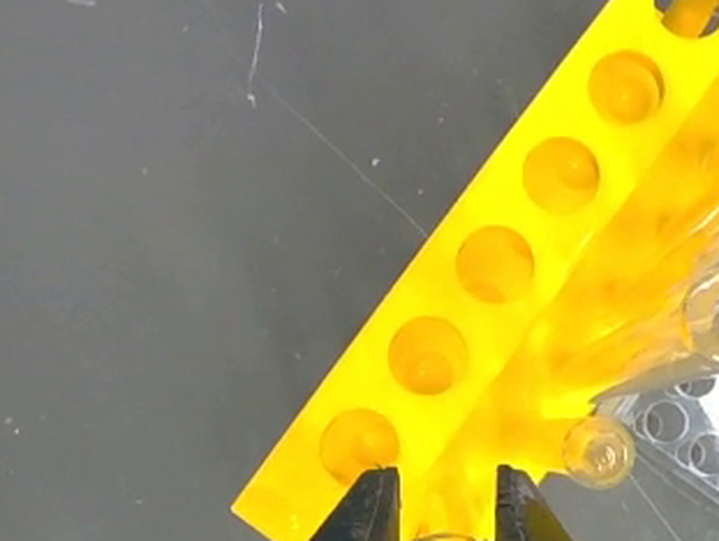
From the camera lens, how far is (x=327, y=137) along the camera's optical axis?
360mm

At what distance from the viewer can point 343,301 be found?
0.347 m

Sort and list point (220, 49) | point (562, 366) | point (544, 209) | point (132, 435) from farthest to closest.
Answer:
point (220, 49)
point (132, 435)
point (562, 366)
point (544, 209)

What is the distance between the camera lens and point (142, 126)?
14.43 inches

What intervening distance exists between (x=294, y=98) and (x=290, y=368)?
0.345 ft

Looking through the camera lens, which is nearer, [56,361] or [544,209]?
[544,209]

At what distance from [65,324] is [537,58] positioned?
208 mm

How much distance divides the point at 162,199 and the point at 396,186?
90 mm

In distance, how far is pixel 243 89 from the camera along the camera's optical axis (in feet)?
1.201

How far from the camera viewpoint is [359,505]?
0.123 meters

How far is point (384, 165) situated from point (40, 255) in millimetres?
136

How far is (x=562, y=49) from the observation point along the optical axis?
0.359m

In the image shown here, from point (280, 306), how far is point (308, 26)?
0.363 ft

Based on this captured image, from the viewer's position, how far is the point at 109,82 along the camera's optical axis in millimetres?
371

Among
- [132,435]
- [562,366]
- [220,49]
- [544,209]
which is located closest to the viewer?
[544,209]

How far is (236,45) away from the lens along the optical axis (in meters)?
0.370

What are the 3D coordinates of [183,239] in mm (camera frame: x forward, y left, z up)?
(356, 66, 11)

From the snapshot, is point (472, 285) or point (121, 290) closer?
point (472, 285)

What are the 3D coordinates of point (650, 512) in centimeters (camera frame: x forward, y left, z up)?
(32.2, -10.9, -9.0)

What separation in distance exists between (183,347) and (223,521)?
0.067 meters

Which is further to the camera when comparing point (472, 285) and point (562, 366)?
point (562, 366)

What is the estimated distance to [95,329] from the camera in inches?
13.88

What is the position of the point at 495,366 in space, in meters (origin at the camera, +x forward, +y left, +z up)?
(0.248, -0.038, -0.027)
